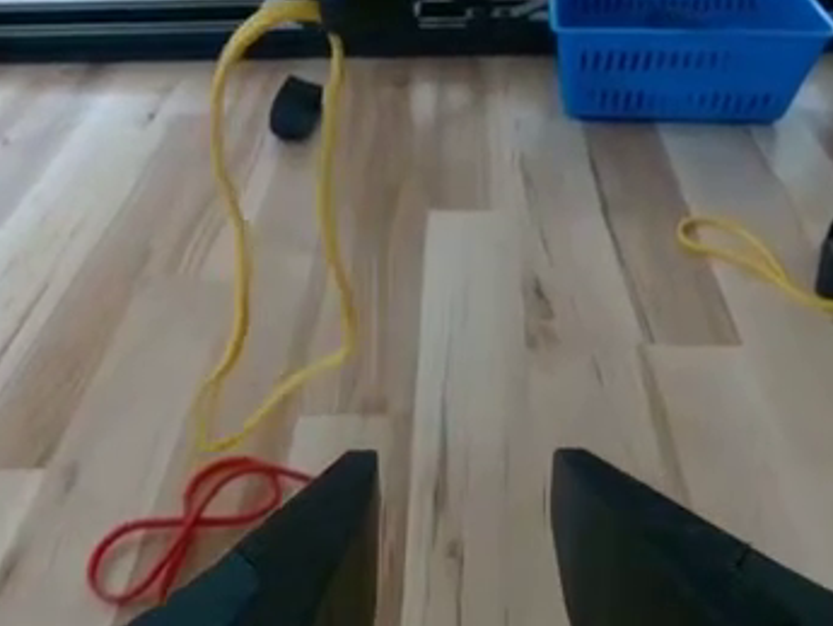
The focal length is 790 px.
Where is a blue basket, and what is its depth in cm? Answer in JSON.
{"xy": [691, 42], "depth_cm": 42.1}
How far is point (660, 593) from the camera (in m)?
0.072
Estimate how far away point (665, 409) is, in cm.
29.1
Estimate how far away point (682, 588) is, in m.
0.068
